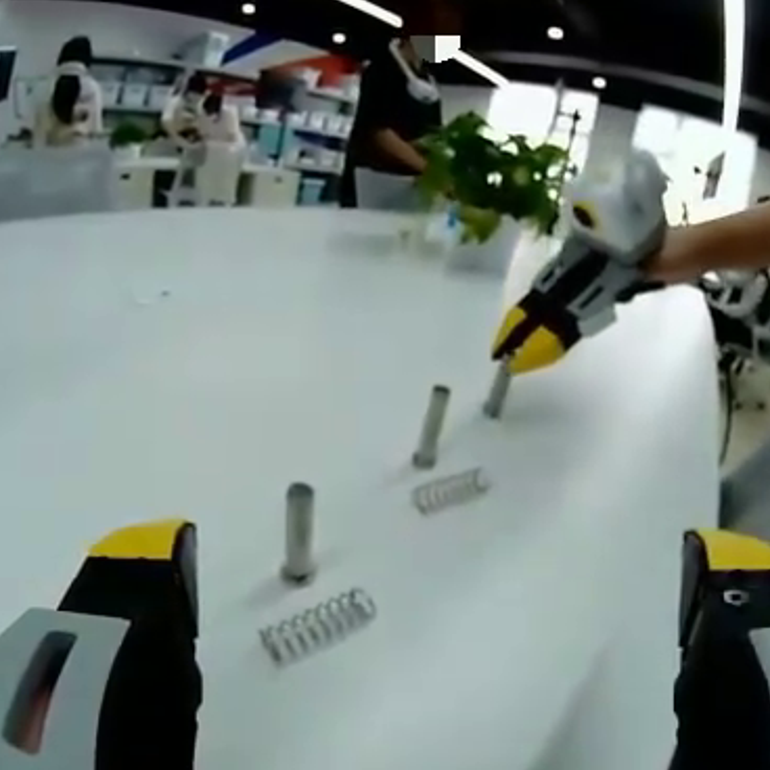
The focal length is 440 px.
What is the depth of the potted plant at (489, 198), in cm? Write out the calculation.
Physical size ~ 29.5 cm
Edge pixels: (423, 172), (553, 224)
Apparent size = sqrt((553 - 423)**2 + (224 - 172)**2) = 140 px
Distance from the camera = focal length * physical size / apparent size = 440 * 29.5 / 140 = 92.7 cm
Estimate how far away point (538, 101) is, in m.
4.429
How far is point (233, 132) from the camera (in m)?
3.204
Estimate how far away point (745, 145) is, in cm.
345.8
